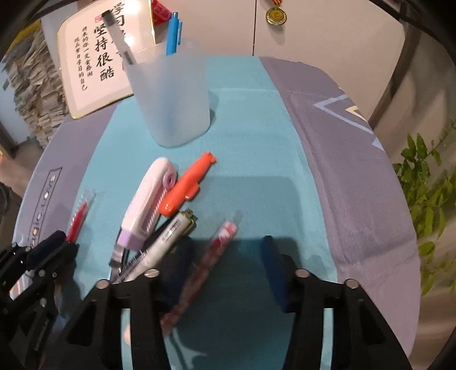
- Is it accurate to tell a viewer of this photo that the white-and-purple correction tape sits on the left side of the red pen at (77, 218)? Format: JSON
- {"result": "no"}
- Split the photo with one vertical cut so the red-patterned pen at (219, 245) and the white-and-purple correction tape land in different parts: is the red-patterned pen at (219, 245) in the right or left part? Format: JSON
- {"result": "right"}
